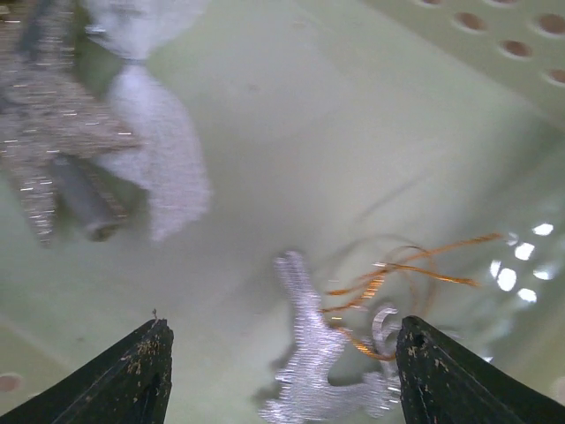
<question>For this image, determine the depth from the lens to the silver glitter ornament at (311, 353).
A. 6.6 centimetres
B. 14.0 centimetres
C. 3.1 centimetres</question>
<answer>B</answer>
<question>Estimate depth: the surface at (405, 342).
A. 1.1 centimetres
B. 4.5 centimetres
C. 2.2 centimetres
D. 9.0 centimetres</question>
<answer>D</answer>
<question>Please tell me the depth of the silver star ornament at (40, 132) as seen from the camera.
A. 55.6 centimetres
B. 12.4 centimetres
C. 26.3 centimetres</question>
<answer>B</answer>
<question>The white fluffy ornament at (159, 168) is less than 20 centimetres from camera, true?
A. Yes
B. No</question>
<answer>A</answer>
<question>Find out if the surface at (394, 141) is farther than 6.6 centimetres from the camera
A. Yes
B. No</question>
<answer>A</answer>
